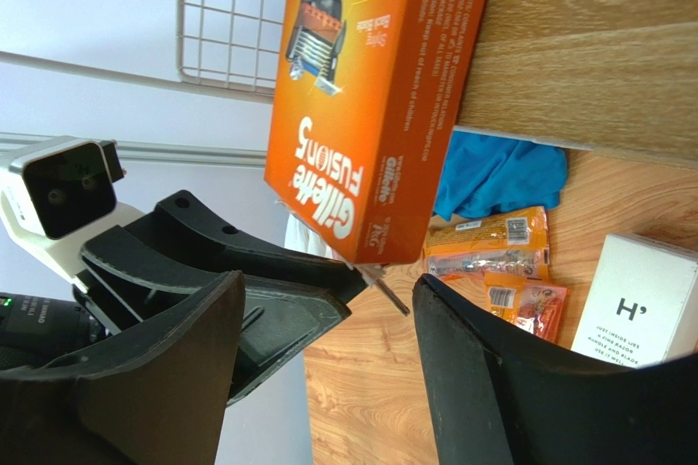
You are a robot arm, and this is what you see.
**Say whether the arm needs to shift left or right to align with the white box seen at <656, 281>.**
right

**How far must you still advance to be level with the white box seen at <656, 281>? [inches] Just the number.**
2.4

